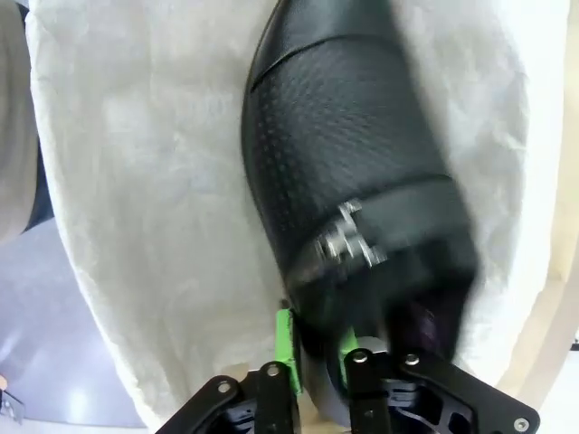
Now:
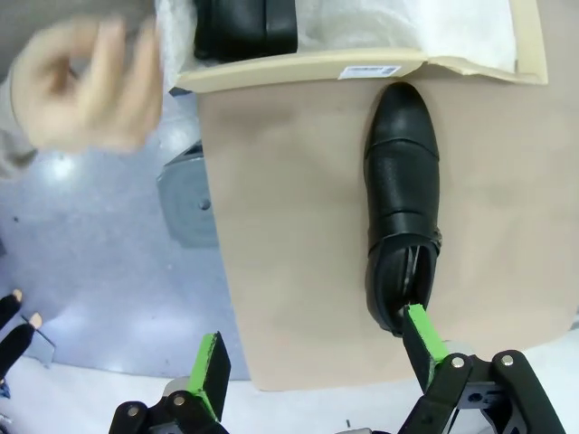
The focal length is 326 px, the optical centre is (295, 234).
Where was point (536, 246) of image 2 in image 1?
[509, 391]
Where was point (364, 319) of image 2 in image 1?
out of view
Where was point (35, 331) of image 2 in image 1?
[3, 392]
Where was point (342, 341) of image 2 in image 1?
out of view
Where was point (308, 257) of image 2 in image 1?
out of view
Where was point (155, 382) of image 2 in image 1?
[128, 433]
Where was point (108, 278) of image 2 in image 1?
[66, 344]
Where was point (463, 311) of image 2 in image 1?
out of view
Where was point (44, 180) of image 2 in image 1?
out of view
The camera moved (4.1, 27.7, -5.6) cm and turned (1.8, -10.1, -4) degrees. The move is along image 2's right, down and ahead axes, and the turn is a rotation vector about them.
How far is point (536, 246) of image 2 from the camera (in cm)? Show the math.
Match in image 1: (509, 391)
Lens distortion: too large to triangulate
Depth ~ 39.3 cm
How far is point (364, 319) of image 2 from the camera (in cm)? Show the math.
Match in image 1: out of view, so can't triangulate
Depth ~ 43.6 cm
